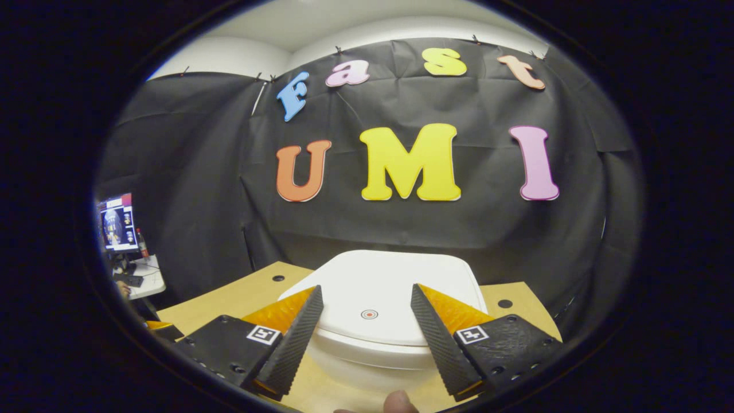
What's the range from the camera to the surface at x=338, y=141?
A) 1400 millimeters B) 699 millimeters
B
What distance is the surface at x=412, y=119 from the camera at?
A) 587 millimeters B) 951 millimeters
A
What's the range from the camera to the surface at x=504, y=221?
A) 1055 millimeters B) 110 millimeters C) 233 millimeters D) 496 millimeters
D
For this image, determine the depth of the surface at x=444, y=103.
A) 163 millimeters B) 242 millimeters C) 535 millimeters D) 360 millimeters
C
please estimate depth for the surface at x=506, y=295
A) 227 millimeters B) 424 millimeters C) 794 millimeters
B
